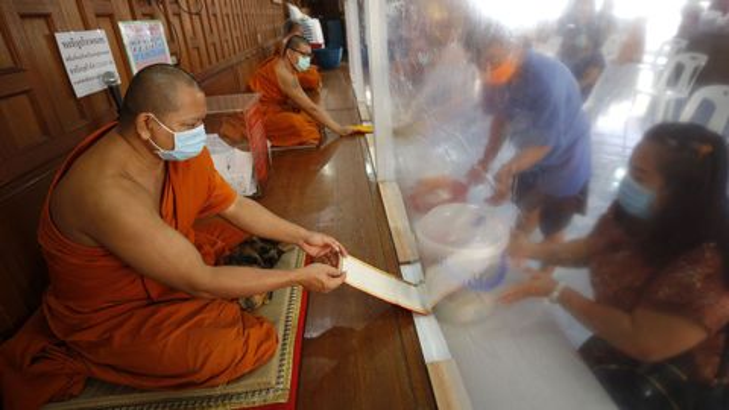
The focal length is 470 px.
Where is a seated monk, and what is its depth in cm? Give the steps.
Location: (290, 99)
Endpoints: (284, 46), (304, 143)
Apparent size = √((304 − 284)² + (143 − 46)²) = 99 px
Physical size ≈ 66.9 cm
Distance from the camera = focal length × physical size / apparent size = 470 × 66.9 / 99 = 317.6 cm
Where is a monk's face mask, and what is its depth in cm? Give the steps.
Location: (181, 143)
Endpoints: (154, 146), (205, 138)
Apparent size = √((205 − 154)² + (146 − 138)²) = 52 px
Physical size ≈ 14.5 cm
Distance from the camera = focal length × physical size / apparent size = 470 × 14.5 / 52 = 131.1 cm
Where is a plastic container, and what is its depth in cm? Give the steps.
Location: (463, 258)
Endpoints: (460, 202), (463, 322)
Apparent size = √((463 − 460)² + (322 − 202)²) = 120 px
Physical size ≈ 35.0 cm
Distance from the camera = focal length × physical size / apparent size = 470 × 35.0 / 120 = 137.1 cm
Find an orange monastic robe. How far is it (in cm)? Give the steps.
Location: (281, 111)
Endpoints: (257, 70), (301, 143)
Apparent size = √((301 − 257)² + (143 − 70)²) = 85 px
Physical size ≈ 57.9 cm
Distance from the camera = focal length × physical size / apparent size = 470 × 57.9 / 85 = 320.2 cm
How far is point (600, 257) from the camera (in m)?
0.808
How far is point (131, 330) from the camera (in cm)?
133.1
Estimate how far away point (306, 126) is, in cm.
318.9
